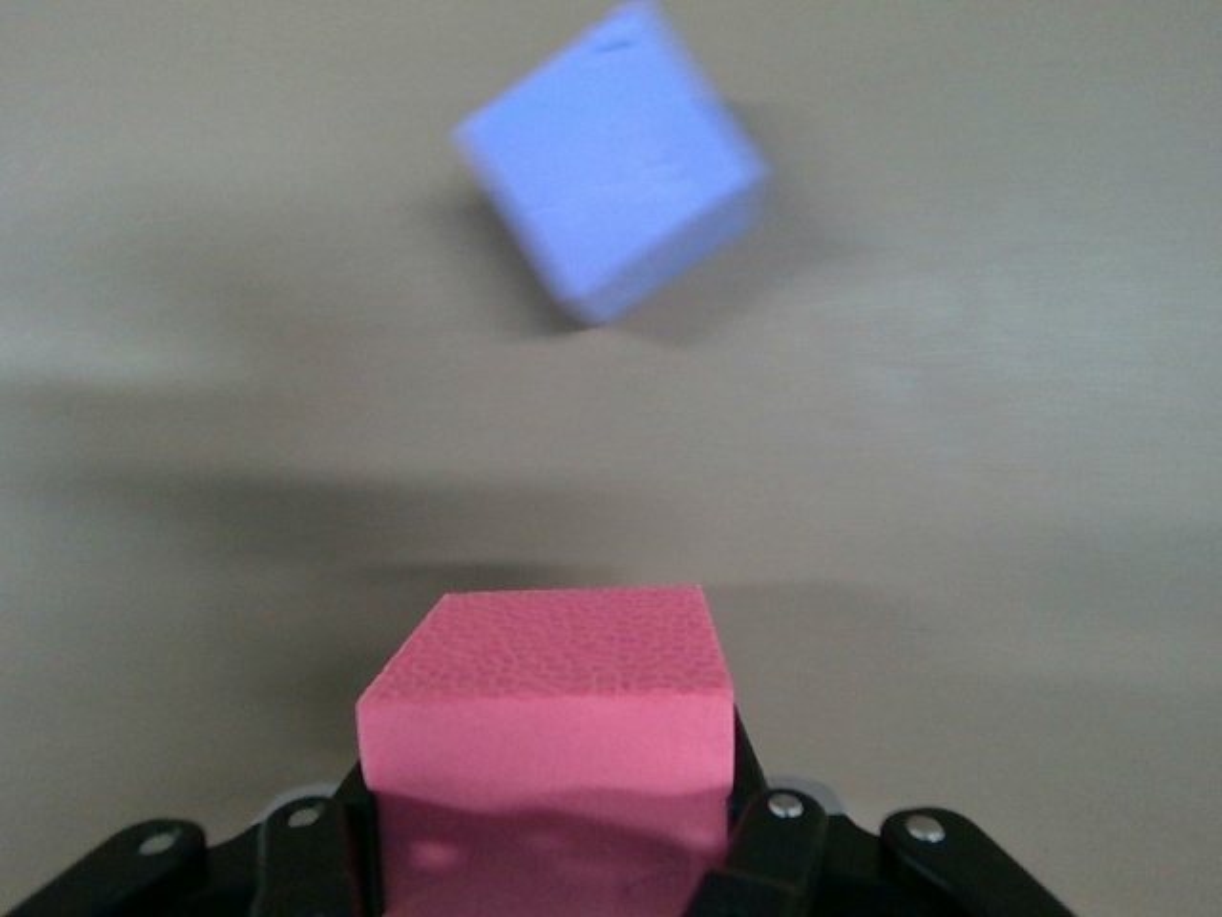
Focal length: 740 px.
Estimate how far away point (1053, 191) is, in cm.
24.5
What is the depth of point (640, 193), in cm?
19.8
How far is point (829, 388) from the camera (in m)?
0.26
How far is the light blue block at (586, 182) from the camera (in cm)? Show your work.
True span: about 6.5 cm
Endpoints: (514, 232), (714, 96)
Span in the image = sqrt((714 - 514)^2 + (232 - 96)^2) = 242 px
Distance = focal length * true span / span in the image = 740 * 6.5 / 242 = 19.9 cm
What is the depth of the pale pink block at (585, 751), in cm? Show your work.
True span: about 5.9 cm
Endpoints: (361, 751), (732, 751)
Span in the image = 732 - 361 = 371 px
Distance = focal length * true span / span in the image = 740 * 5.9 / 371 = 11.8 cm
